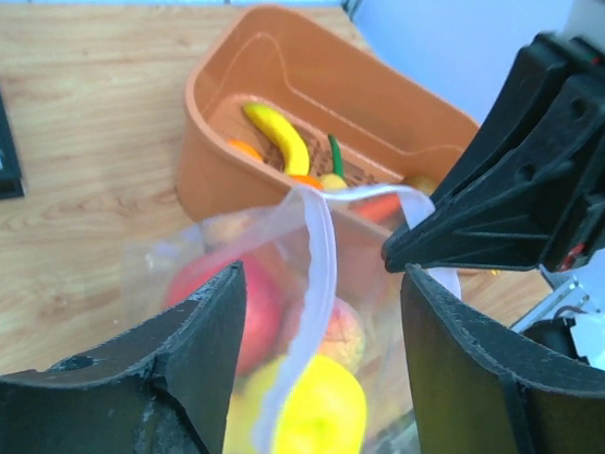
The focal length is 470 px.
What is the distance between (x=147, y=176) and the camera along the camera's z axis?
58.2 cm

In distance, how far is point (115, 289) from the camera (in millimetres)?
498

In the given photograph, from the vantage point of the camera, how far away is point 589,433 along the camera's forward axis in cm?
4.9

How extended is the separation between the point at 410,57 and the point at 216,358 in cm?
96.2

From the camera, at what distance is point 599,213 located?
20.4 cm

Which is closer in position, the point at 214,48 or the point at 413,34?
the point at 214,48

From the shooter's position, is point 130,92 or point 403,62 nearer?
point 130,92

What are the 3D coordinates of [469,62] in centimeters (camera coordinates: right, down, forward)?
(31.4, -30.9, 86.3)

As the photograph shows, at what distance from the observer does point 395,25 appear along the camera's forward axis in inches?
37.96

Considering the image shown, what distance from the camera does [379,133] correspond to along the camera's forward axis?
697mm

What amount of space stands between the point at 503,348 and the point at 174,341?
5.9 centimetres

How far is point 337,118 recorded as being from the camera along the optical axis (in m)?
0.695

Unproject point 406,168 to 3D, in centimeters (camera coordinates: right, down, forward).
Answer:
(16.0, -9.0, 71.8)

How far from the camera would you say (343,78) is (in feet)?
2.130

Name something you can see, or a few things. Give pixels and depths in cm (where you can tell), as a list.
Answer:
- zipper (325, 242)
- banana (276, 139): 63.7 cm

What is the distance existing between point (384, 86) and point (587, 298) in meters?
0.538

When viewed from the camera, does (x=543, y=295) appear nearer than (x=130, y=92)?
No

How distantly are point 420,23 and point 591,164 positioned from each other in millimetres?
831
